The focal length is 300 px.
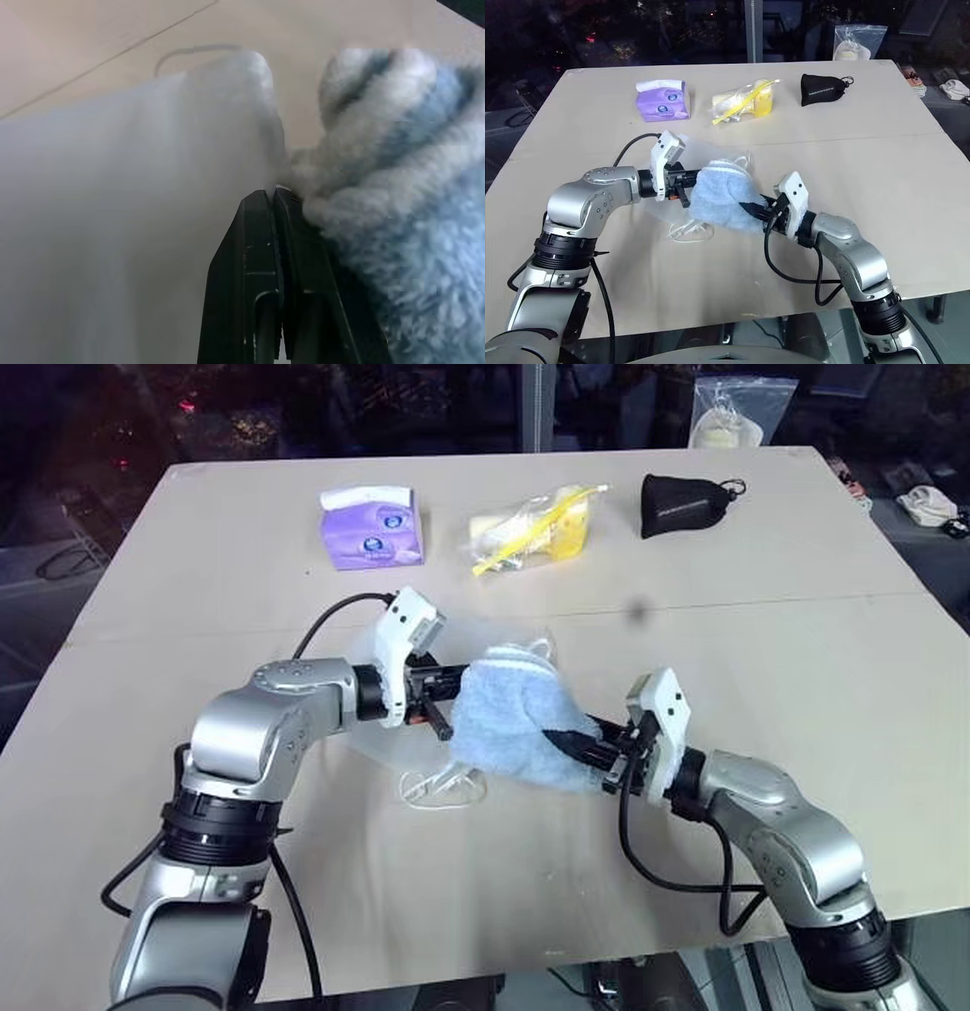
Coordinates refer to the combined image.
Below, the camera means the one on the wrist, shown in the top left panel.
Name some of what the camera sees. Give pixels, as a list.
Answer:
- translucent drawstring bag [130,197]

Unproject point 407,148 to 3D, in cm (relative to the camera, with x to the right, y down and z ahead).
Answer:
(3.4, -0.7, 6.1)

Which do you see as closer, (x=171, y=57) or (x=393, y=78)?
(x=393, y=78)

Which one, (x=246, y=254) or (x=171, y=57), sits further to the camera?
(x=171, y=57)

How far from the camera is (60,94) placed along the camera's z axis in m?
0.175

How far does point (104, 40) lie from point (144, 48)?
0.090ft

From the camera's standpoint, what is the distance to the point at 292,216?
68 mm

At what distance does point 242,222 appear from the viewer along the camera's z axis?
0.227 ft

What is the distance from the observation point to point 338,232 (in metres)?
0.060

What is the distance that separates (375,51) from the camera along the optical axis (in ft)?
0.237

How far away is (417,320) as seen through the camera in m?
0.054

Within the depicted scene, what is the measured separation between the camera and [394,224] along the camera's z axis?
0.055m

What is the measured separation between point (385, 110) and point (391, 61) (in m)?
0.014

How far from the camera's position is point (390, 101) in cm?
6.5

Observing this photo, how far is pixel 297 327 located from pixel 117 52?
0.216 meters

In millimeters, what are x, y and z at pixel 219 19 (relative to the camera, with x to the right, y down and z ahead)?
(-21, -149, 271)

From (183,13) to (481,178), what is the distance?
0.272 m
